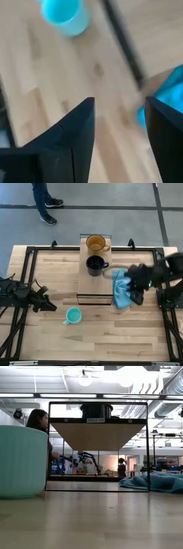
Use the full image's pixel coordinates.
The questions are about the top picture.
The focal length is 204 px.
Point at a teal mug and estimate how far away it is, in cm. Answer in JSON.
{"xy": [62, 10], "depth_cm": 48.3}
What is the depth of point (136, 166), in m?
0.435
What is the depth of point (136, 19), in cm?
33.8
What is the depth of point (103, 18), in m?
0.509
